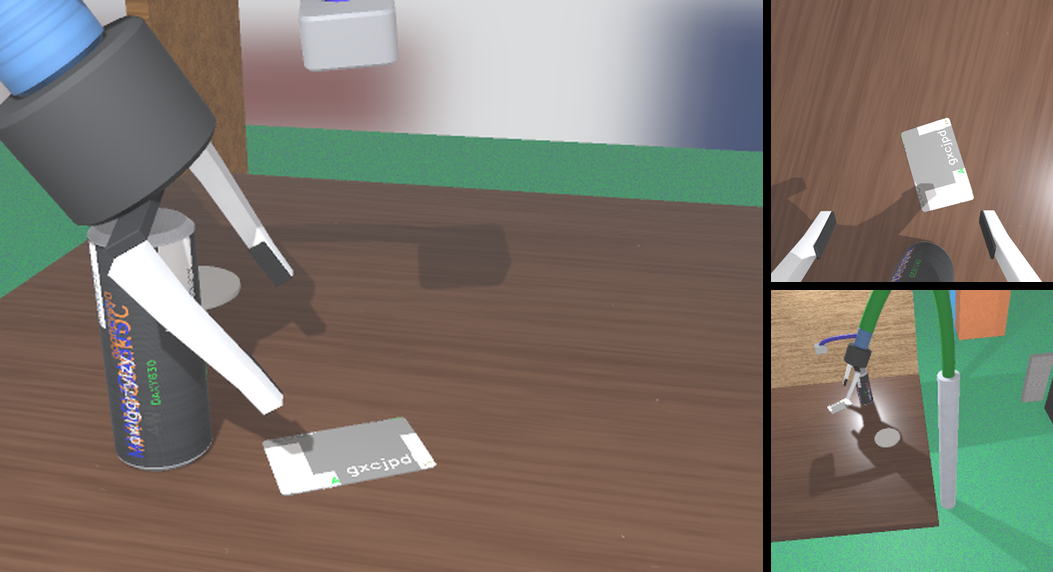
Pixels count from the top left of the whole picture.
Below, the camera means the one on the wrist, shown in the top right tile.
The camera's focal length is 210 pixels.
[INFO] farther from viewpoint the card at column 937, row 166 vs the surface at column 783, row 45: The surface at column 783, row 45.
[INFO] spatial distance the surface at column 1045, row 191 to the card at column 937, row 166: 10.4cm.
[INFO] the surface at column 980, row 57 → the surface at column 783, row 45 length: 24.1cm.
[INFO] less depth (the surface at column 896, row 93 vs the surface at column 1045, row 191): The surface at column 1045, row 191.
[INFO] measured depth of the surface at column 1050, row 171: 19.6cm.
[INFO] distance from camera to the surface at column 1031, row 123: 20.3cm.
